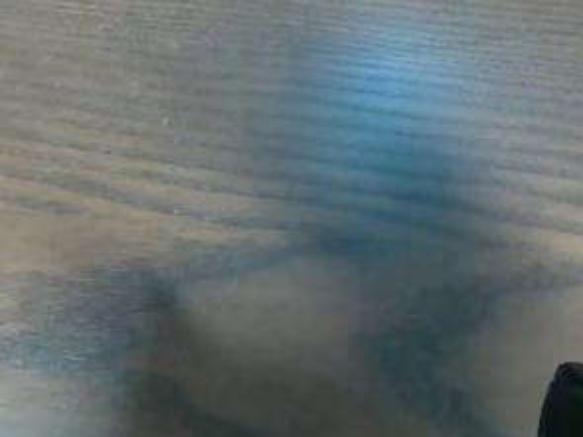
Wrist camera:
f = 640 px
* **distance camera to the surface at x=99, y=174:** 20.3 centimeters
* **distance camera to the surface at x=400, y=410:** 18.6 centimeters
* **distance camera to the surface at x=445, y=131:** 21.7 centimeters
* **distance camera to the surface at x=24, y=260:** 19.2 centimeters
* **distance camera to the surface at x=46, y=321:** 18.6 centimeters
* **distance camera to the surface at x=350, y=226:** 20.3 centimeters
